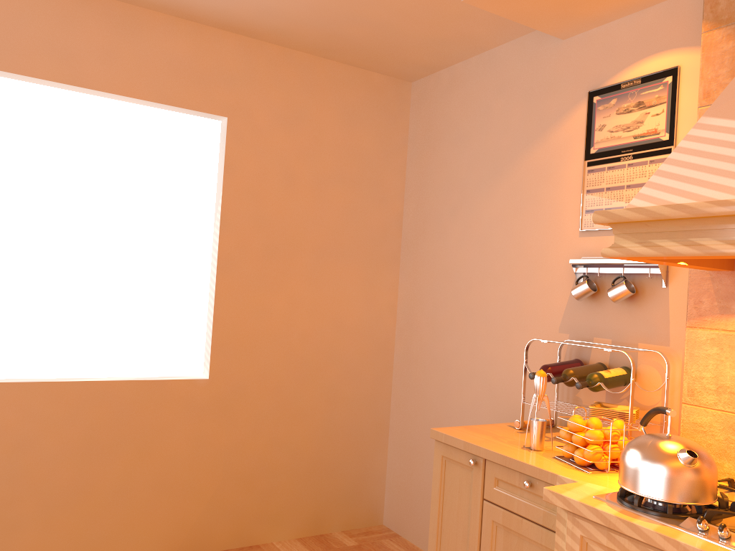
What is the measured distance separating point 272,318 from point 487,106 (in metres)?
1.60

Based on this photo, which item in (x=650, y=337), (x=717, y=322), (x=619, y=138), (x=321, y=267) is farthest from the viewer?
(x=321, y=267)

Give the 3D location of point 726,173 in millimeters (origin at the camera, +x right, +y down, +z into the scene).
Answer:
(901, -255, 1600)

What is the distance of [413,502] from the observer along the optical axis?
3604 millimetres

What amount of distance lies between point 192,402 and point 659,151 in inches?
95.8

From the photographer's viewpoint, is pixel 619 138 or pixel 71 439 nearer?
pixel 619 138

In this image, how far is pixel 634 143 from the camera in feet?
8.30

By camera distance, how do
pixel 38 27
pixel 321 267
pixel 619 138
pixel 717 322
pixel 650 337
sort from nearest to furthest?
pixel 717 322
pixel 650 337
pixel 619 138
pixel 38 27
pixel 321 267

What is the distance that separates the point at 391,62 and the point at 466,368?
1750 millimetres

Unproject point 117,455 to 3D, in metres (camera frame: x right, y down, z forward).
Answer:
(-1.20, 0.86, 3.05)

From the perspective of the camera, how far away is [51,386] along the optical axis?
2894 mm

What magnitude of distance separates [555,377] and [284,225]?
1.72 meters

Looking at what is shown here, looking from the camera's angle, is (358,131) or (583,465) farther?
(358,131)

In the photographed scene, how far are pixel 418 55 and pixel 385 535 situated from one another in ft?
8.91

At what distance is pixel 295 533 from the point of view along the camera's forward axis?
140 inches

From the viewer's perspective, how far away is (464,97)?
3.47 meters

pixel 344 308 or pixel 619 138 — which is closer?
pixel 619 138

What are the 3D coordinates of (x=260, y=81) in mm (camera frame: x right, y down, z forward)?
(-569, -1037, 3400)

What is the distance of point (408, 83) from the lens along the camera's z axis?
3.90 meters

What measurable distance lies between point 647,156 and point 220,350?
220cm

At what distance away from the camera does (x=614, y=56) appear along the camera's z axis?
8.69ft

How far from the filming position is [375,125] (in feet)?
12.4

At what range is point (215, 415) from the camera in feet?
10.8
